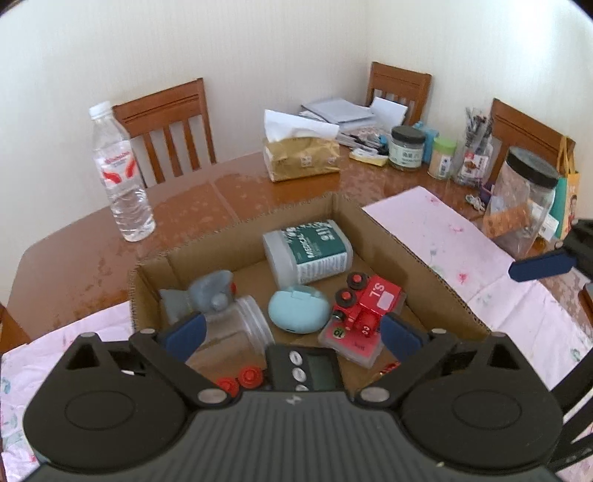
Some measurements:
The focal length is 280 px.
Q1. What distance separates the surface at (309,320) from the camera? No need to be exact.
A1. 10 inches.

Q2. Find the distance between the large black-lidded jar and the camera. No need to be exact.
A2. 12 inches.

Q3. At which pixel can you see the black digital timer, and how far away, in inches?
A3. (306,371), 8 inches

